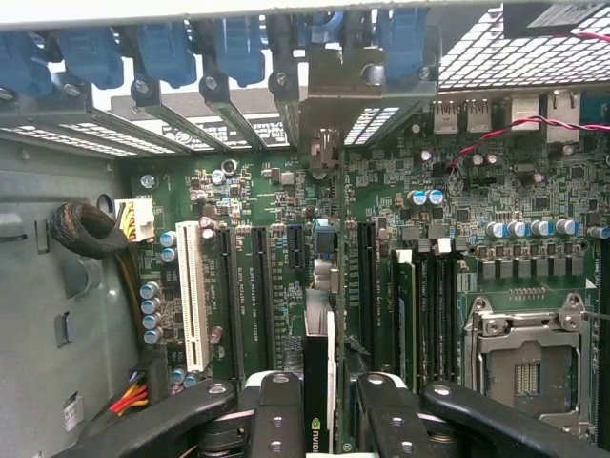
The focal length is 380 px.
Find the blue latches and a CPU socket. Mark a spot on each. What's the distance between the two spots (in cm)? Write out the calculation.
Blue latches: pixel (163, 48), depth ≈ 9.2 cm
CPU socket: pixel (524, 357), depth ≈ 22.3 cm
Gap in the image plane ≈ 20.6 cm
Depth gap = 22.3 − 9.2 = 13.1 cm
Total distance = √(gap in the image plane² + depth gap²) = √(20.6² + 13.1²) = 24.4 cm
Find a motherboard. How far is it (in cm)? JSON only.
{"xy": [239, 191], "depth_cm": 21.9}
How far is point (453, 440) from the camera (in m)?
0.090
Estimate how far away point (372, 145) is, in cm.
21.4
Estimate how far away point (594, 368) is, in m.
0.226
